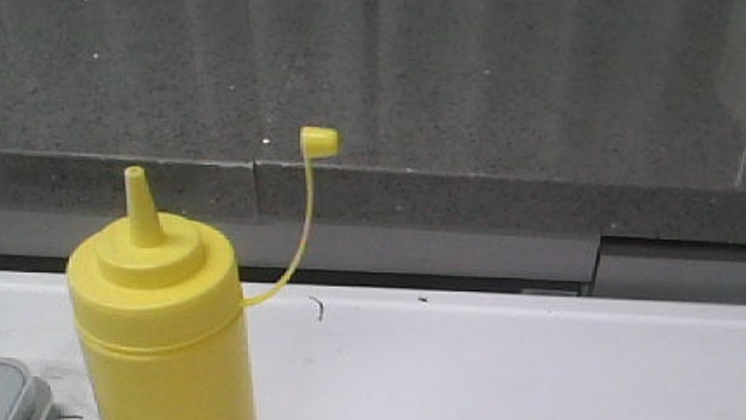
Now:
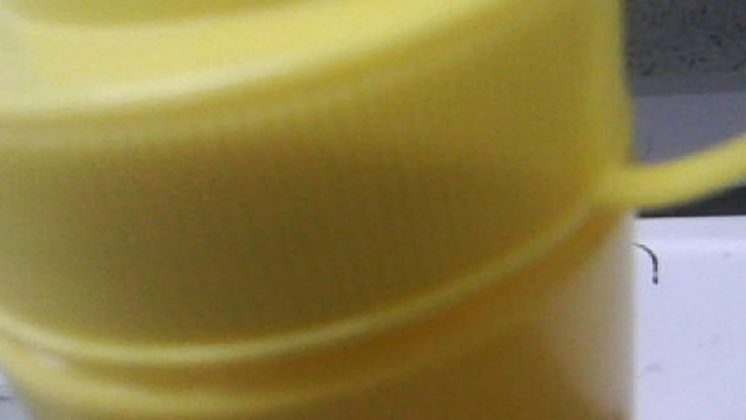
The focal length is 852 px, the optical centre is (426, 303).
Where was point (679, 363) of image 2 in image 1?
[321, 360]
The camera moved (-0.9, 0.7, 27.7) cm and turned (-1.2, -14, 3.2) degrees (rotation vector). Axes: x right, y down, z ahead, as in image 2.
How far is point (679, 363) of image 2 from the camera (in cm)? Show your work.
In image 1: (321, 360)
Lens distortion: small
Corrected for the turn = (321, 360) rotated by (1.2, 14, -3.2) degrees = (533, 342)
Disparity in x = 533 − 679 = -146 px
Pixels from centre = 533 − 426 = 107 px
Depth = (focal length × move right − pixels from centre × move ahead) / disparity = (852 × (-0.9) − 107 × 27.7) / (-146) = (-766.8 − 2963.9) / (-146) = -3730.7 / (-146) = 25.6 cm
